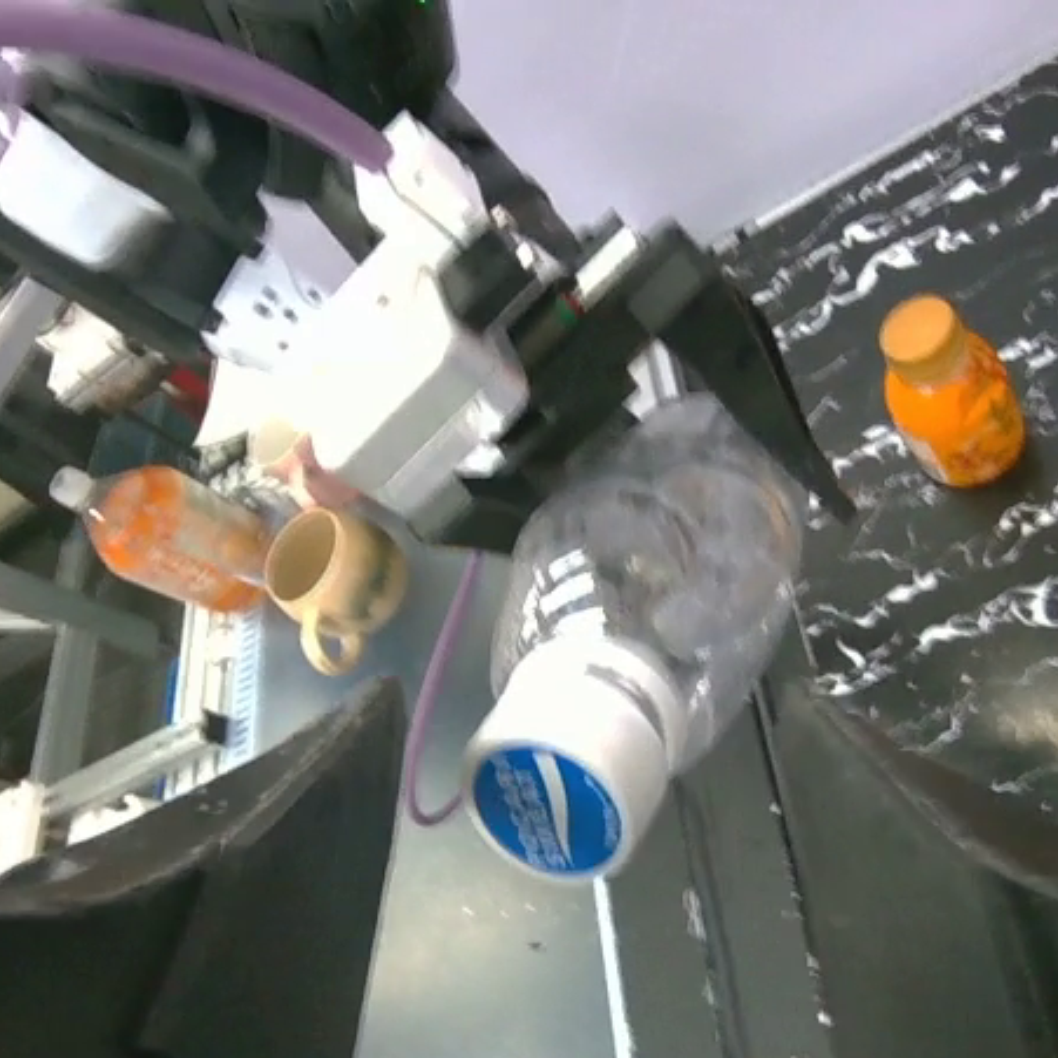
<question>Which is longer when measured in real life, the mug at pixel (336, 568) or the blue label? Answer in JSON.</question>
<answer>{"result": "mug"}</answer>
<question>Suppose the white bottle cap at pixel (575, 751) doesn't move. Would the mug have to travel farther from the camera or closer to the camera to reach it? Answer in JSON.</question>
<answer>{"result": "closer"}</answer>
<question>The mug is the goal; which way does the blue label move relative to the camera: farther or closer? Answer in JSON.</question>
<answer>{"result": "farther"}</answer>
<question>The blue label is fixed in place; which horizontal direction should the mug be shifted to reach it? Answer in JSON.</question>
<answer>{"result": "right"}</answer>
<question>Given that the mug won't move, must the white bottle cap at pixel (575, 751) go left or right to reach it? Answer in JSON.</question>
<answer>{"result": "left"}</answer>
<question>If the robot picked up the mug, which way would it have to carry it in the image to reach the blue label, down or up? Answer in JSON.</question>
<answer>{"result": "down"}</answer>
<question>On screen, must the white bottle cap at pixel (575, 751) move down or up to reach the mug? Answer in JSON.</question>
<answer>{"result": "up"}</answer>
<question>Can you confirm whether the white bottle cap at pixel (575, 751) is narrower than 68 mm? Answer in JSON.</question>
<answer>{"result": true}</answer>
